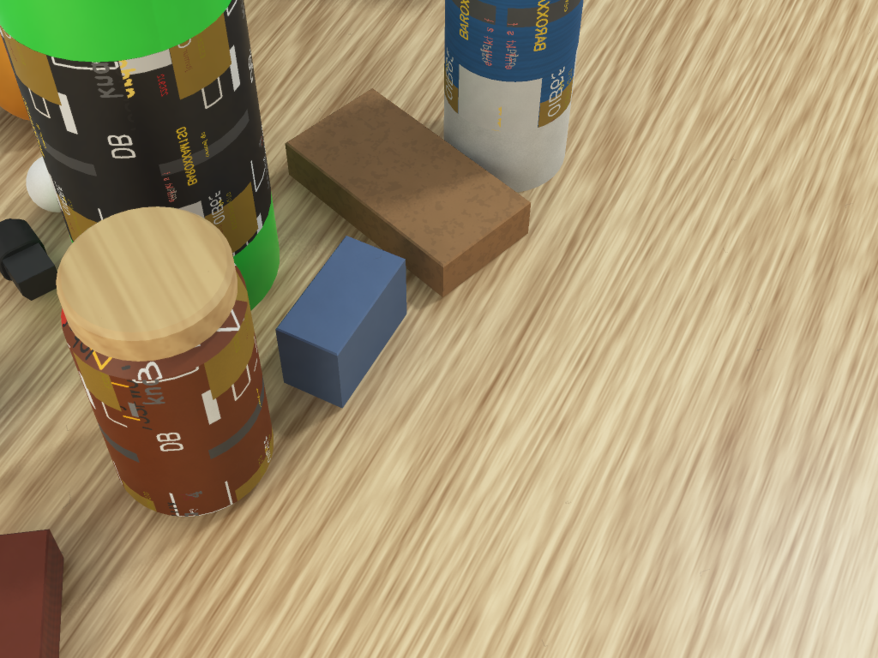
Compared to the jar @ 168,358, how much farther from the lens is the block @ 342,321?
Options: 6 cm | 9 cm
9 cm

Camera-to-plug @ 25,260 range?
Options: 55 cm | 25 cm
55 cm

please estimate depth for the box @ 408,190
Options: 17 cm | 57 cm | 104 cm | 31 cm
57 cm

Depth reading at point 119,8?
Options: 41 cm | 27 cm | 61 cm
41 cm

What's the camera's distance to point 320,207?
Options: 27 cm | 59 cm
59 cm

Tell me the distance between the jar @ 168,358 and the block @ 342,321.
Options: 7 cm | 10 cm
10 cm

